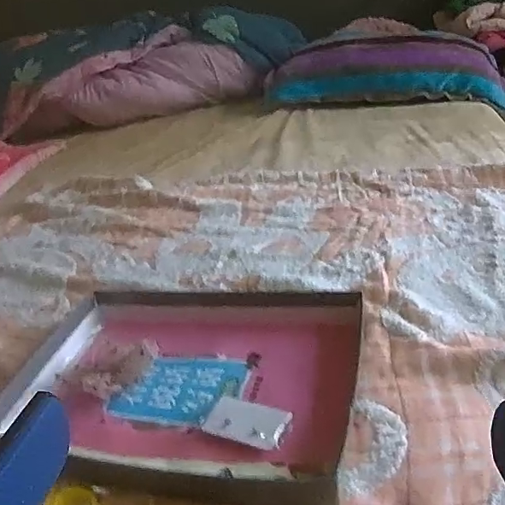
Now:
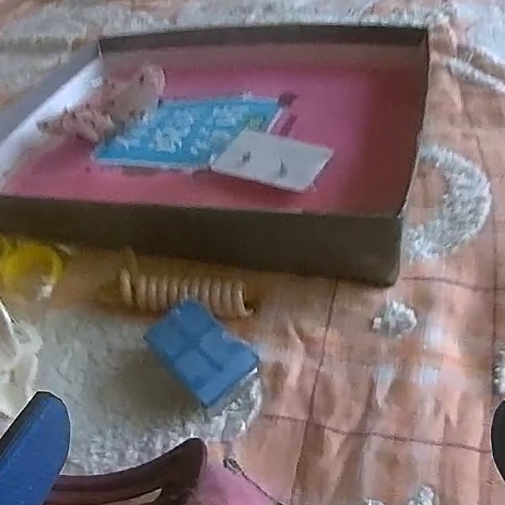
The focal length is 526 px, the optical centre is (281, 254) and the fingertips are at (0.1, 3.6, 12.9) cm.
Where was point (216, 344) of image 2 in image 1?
out of view
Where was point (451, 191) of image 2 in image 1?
[378, 439]
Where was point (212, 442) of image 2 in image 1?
out of view
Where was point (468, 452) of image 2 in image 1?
out of view
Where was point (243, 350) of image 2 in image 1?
out of view
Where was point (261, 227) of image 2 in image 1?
[243, 486]
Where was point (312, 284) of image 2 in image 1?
out of view
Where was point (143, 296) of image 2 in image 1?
out of view
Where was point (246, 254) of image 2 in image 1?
[233, 498]
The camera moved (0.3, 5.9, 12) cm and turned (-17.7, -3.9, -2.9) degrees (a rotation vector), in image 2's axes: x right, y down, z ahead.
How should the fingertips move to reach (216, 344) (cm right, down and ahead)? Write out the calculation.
Same point in image 1: out of view, so can't triangulate
Depth ~ 21.3 cm
Right of the camera = (x - centre x) * depth / focal length = (216 - 281) * 21.3 / 526 = -2.6 cm
Down from the camera = (y - centre y) * depth / focal length = (344 - 254) * 21.3 / 526 = 3.6 cm
From the fingertips = (right, down, depth) - fingertips = (-2.6, 3.6, 21.3) - (0.1, 3.6, 12.9) = (-2.7, 0.0, 8.4) cm
Is that point where the fingertips would close? no
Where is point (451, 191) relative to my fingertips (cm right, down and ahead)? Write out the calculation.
Same point in image 1: (378, 439)
Lens distortion: too large to triangulate
Depth ~ 28.0 cm
Right of the camera ~ 9.5 cm
Down from the camera ~ -3.5 cm
From the fingertips = (right, down, depth) - fingertips = (9.5, -3.5, 28.0) - (0.1, 3.6, 12.9) = (9.4, -7.1, 15.1) cm
Is that point where the fingertips would close? no
